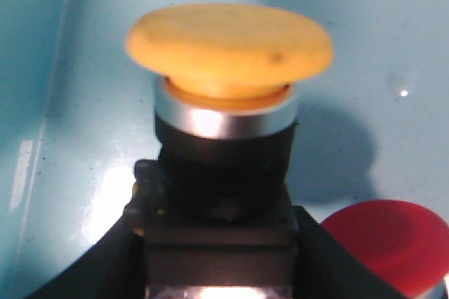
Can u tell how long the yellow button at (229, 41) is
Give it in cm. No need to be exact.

About 4 centimetres.

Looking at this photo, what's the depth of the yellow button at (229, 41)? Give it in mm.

About 73 millimetres.

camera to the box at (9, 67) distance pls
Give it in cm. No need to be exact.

About 12 centimetres.

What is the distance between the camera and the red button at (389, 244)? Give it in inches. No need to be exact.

About 5 inches.

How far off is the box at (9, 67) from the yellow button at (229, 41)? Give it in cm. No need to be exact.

About 8 centimetres.

